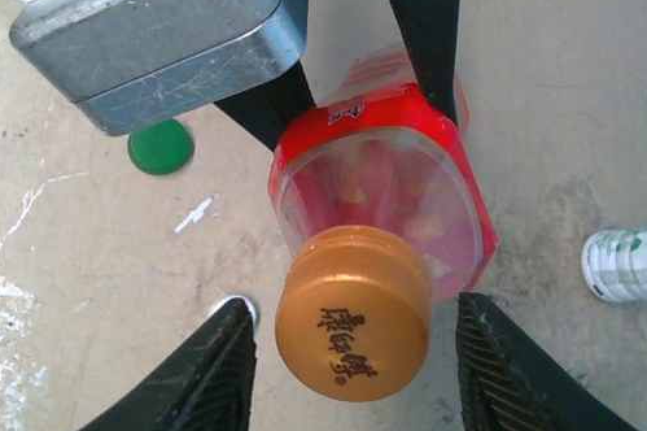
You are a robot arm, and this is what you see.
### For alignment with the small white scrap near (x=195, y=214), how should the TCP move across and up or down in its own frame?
Move the gripper 4.3 in to the left and 5.0 in down.

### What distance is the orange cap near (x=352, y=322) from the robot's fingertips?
Around 0.2 in to the orange cap near (x=352, y=322).

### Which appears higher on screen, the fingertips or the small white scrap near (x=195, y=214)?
The small white scrap near (x=195, y=214) is higher in the image.

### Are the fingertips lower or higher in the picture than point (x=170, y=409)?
The fingertips are higher in the picture.

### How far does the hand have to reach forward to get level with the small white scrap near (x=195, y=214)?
Roughly 8.5 in ahead of the tips.

